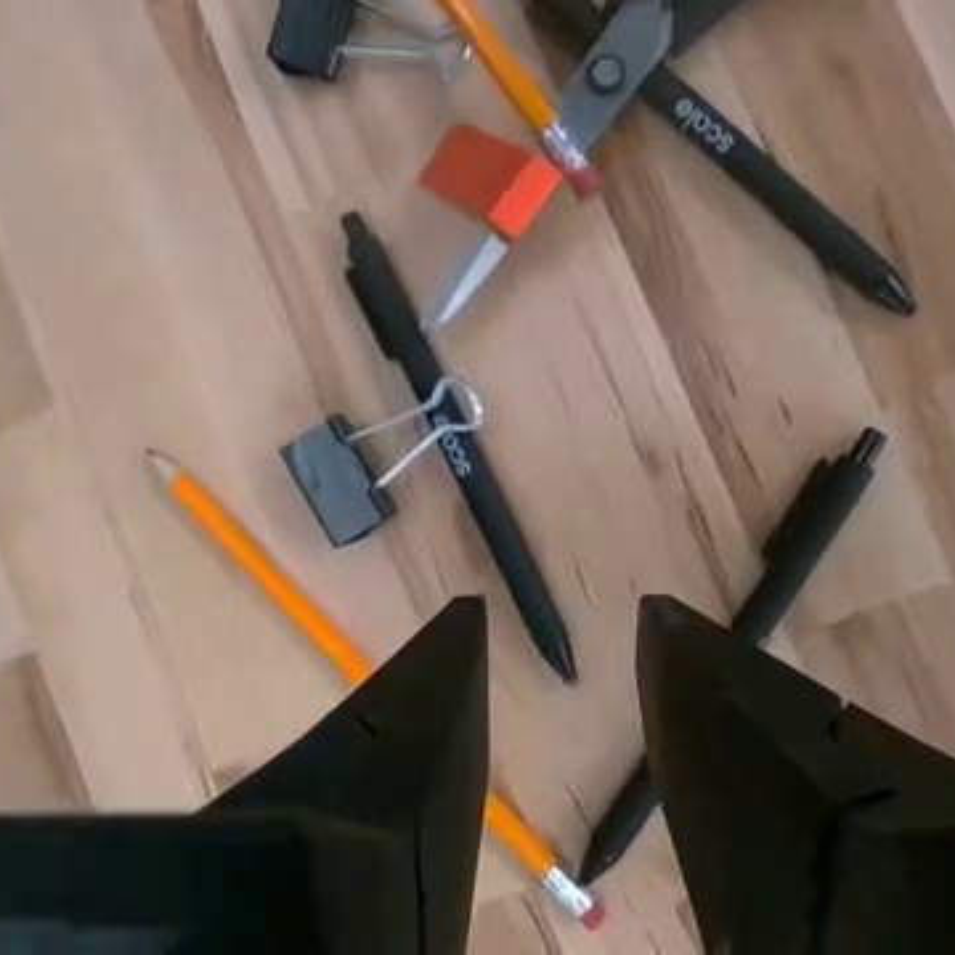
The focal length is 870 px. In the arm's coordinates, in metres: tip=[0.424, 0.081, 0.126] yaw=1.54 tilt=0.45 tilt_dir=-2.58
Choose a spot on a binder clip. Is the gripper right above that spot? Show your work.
Binder clip: at (338, 478)
Spot straight below the gripper: (658, 554)
Offset right in the picture ≈ -0.086 m
Offset up in the picture ≈ 0.020 m
Picture right, in the arm's axes = (cos(yaw), sin(yaw)) = (cos(1.54), sin(1.54)) = (0.031, 1.000)
Picture up, in the arm's axes = (-sin(yaw), cos(yaw)) = (-1.000, 0.031)
Move = offset right * picture right + offset up * picture up = -0.086 * (0.031, 1.000) + 0.020 * (-1.000, 0.031) = (-0.023, -0.085) m
Goal = tip + move = (0.424, 0.081) + (-0.023, -0.085) = (0.401, -0.004) m
Distance to move = sqrt((-0.023)^2 + (-0.085)^2) = 0.088 m
Lined up (within 0.02 m)? 0.088 >= 0.02, so no
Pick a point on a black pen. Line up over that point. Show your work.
Black pen: at (465, 470)
Spot straight below the gripper: (658, 554)
Offset right in the picture ≈ -0.051 m
Offset up in the picture ≈ 0.023 m
Picture right, in the arm's axes = (cos(yaw), sin(yaw)) = (cos(1.54), sin(1.54)) = (0.031, 1.000)
Picture up, in the arm's axes = (-sin(yaw), cos(yaw)) = (-1.000, 0.031)
Move = offset right * picture right + offset up * picture up = -0.051 * (0.031, 1.000) + 0.023 * (-1.000, 0.031) = (-0.025, -0.050) m
Goal = tip + move = (0.424, 0.081) + (-0.025, -0.050) = (0.399, 0.031) m
Distance to move = sqrt((-0.025)^2 + (-0.050)^2) = 0.056 m
Lined up to begin with (within 0.02 m)? 0.056 >= 0.02, so no
